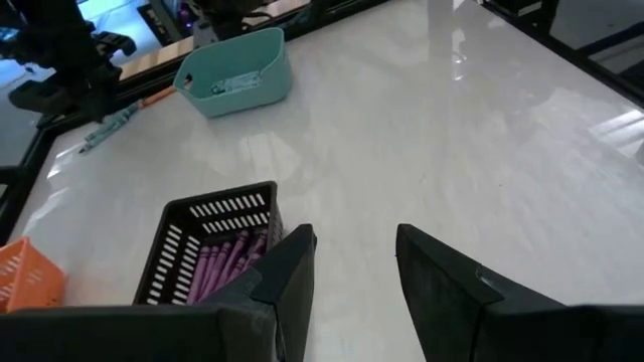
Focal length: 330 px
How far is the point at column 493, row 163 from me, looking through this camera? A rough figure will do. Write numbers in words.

thirty-one centimetres

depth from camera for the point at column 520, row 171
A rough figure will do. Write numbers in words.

thirty centimetres

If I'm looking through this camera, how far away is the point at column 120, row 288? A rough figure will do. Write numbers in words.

thirty-three centimetres

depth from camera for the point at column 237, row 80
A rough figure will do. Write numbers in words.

fifty-one centimetres

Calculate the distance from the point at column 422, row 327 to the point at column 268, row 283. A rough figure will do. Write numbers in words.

four centimetres

